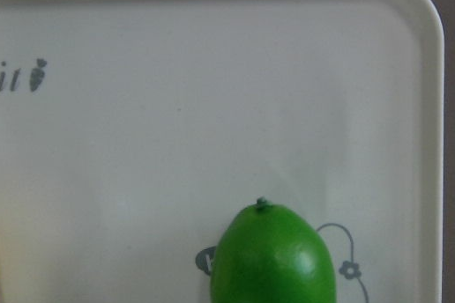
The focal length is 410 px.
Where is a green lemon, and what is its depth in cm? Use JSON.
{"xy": [272, 262], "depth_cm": 17.0}
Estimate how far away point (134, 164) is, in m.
0.207
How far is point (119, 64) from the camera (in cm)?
20.4
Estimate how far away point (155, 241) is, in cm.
20.9
